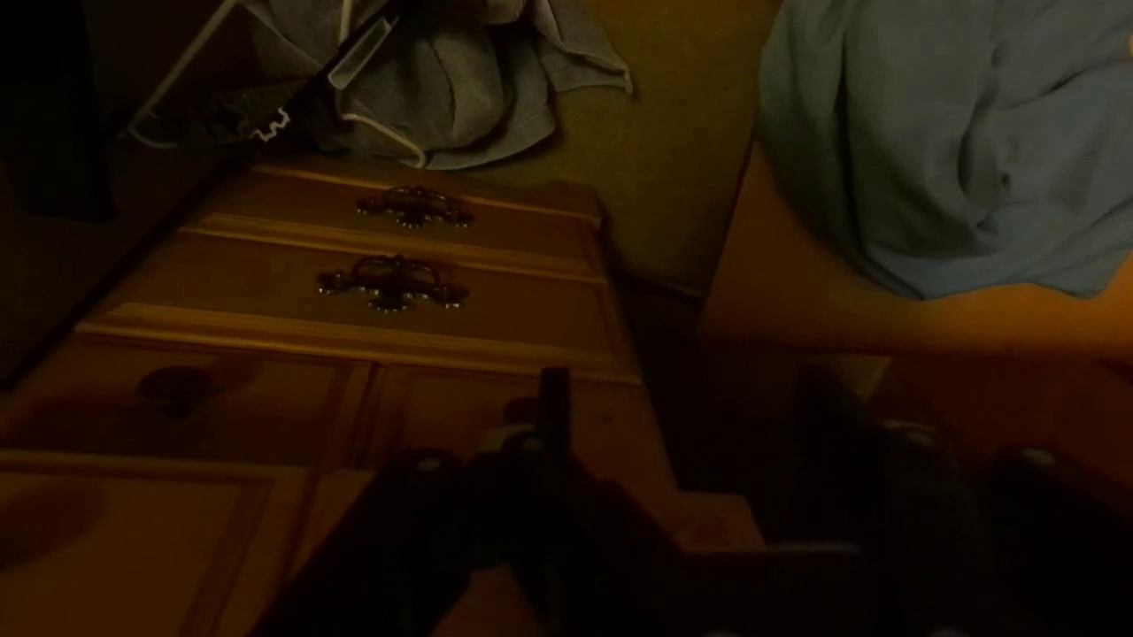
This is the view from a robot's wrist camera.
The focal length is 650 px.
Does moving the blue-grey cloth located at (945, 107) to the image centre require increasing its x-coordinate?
no

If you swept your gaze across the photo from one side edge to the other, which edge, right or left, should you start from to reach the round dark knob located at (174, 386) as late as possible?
right

